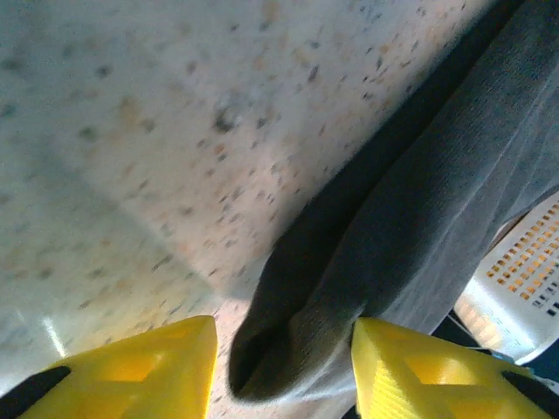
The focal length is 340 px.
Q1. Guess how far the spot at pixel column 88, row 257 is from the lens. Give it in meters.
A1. roughly 0.063 m

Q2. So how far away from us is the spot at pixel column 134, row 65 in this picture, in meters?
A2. roughly 0.048 m

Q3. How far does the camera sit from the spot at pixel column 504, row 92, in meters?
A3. roughly 0.092 m

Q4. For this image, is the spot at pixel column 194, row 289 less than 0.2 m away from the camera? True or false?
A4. true

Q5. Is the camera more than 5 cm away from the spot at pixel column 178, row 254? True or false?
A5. true

